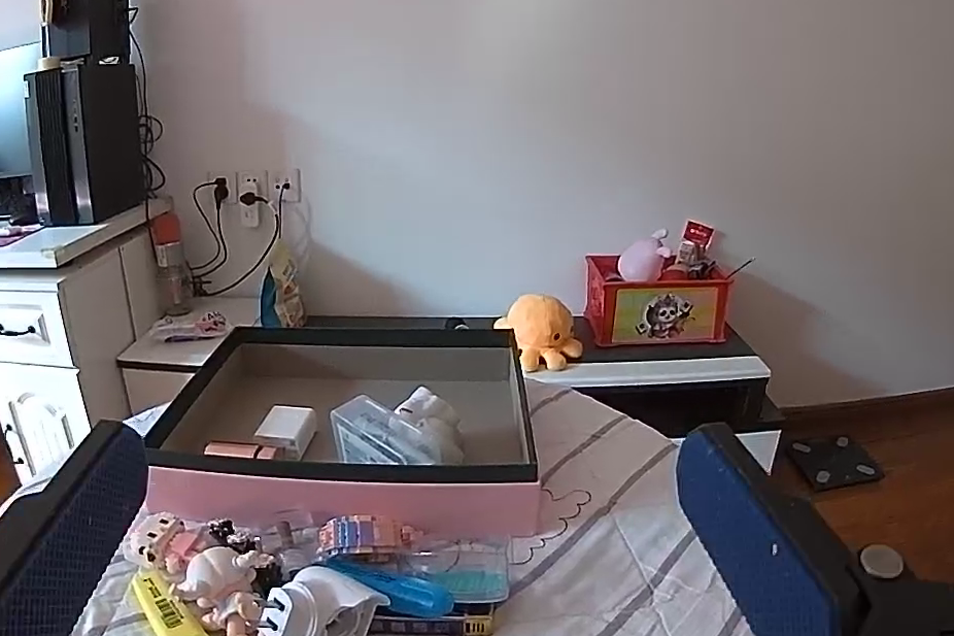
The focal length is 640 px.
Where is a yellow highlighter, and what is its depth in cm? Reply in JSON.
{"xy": [178, 629], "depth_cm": 29.4}
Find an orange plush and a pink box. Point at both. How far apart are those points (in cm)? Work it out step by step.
Orange plush: at (539, 328), depth ≈ 133.3 cm
Pink box: at (348, 488), depth ≈ 39.2 cm
Difference across the image ≈ 32.1 cm
Depth difference = 133.3 − 39.2 = 94.1 cm
Straight-line distance = √(difference across the image² + depth difference²) = √(32.1² + 94.1²) = 99.4 cm
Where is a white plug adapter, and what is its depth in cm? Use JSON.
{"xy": [317, 611], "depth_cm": 28.0}
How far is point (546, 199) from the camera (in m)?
1.558
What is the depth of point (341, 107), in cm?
154.8
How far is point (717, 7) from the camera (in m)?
1.403
